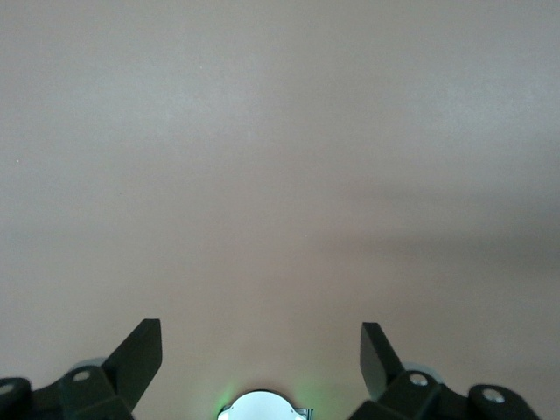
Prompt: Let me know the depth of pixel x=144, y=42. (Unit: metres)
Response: The depth is 0.569 metres.

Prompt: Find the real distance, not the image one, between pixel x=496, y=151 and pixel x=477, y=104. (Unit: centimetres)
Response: That's roughly 9.0 centimetres.

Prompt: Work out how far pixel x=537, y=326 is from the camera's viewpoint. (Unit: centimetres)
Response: Close to 65.7 centimetres.

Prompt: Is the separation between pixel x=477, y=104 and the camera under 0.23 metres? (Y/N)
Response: N.

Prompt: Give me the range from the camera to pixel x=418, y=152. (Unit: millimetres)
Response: It's 594 millimetres away.

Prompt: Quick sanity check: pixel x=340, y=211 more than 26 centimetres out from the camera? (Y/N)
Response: Y.

